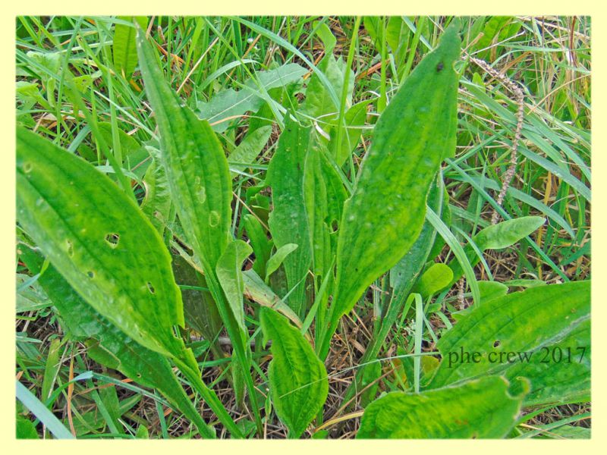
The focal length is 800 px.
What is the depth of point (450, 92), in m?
0.40
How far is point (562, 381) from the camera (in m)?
0.44
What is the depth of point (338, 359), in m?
0.54
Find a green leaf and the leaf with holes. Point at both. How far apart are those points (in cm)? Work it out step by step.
Green leaf: at (195, 189), depth ≈ 43.4 cm
Leaf with holes: at (396, 177), depth ≈ 42.5 cm
Gap across the image ≈ 10.8 cm
Depth gap = 43.4 - 42.5 = 0.9 cm
Distance = √(gap across the image² + depth gap²) = √(10.8² + 0.9²) = 10.8 cm
